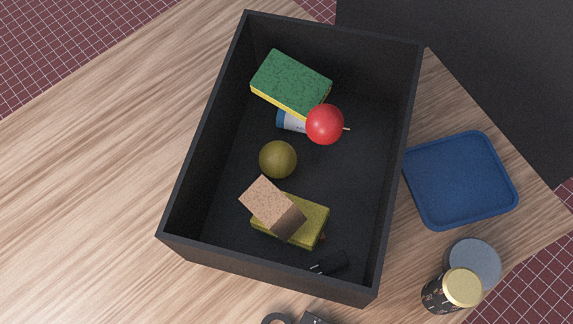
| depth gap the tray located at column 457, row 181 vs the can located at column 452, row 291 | 197 mm |
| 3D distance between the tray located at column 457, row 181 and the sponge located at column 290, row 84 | 341 mm |
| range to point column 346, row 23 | 1497 mm |
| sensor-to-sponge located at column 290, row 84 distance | 708 mm |
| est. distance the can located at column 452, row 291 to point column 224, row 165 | 432 mm |
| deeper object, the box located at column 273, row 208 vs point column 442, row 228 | point column 442, row 228 |
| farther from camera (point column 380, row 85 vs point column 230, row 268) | point column 380, row 85 |
